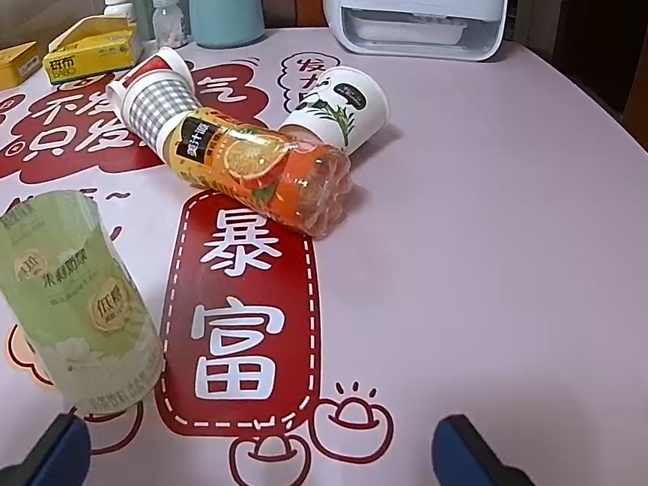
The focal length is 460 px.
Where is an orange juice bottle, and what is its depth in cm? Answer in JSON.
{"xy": [294, 179], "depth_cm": 27.9}
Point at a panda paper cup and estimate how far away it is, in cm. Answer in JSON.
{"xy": [344, 108], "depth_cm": 33.9}
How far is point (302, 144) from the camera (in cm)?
28.7
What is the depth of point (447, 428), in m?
0.107
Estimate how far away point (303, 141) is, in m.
0.289
